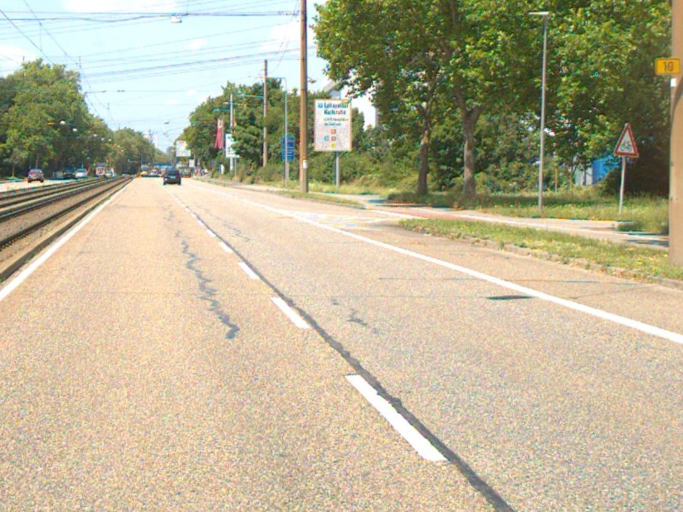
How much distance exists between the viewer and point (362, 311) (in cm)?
1506

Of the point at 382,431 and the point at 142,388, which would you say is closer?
the point at 382,431

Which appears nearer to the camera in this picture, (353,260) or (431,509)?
(431,509)

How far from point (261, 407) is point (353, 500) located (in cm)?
241

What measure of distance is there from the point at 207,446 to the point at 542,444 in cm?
195

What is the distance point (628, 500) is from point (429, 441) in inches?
61.2

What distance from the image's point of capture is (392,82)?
2447 inches

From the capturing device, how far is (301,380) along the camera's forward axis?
9912 mm

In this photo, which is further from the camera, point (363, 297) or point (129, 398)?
point (363, 297)

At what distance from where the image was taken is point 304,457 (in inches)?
286

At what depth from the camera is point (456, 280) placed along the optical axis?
19523 mm

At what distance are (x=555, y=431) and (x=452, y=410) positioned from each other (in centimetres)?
80

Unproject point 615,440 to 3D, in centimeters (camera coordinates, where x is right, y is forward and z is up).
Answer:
(158, 814, -102)

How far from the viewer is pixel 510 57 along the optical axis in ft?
160

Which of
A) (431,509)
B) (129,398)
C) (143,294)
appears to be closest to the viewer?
(431,509)

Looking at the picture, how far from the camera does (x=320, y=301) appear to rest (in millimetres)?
16070

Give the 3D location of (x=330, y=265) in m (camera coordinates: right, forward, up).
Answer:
(-0.18, 21.97, -0.15)

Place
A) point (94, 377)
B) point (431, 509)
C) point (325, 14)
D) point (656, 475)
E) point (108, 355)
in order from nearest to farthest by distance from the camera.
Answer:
1. point (431, 509)
2. point (656, 475)
3. point (94, 377)
4. point (108, 355)
5. point (325, 14)

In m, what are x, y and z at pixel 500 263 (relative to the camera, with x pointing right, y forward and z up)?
(2.69, 23.53, -0.11)

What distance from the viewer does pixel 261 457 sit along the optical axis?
727 cm

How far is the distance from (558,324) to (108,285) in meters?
6.24

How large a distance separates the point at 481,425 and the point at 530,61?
43.0 metres

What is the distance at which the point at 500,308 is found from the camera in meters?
15.7
